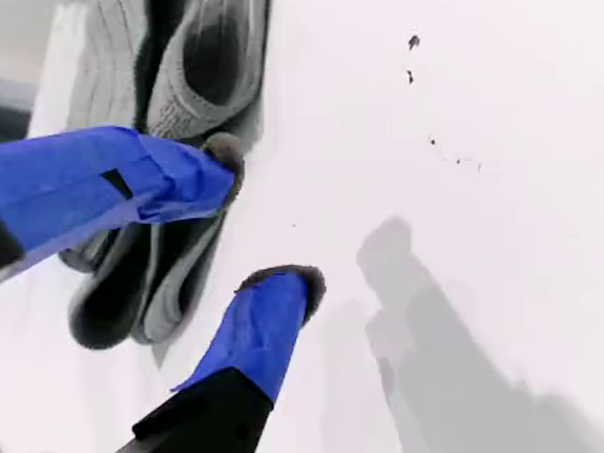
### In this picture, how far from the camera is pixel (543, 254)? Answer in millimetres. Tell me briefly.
The camera is separated from pixel (543, 254) by 116 mm.

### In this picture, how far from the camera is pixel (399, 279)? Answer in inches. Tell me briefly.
In camera coordinates, pixel (399, 279) has a depth of 5.7 in.

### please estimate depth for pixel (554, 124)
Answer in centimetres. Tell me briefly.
Looking through the camera, pixel (554, 124) is about 11.8 cm away.

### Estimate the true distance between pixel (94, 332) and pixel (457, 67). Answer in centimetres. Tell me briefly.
The estimated distance from pixel (457, 67) to pixel (94, 332) is 15.5 cm.

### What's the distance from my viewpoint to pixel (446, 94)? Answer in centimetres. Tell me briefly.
Seen from the camera, pixel (446, 94) lies at a depth of 14.3 cm.

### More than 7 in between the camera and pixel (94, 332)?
Yes

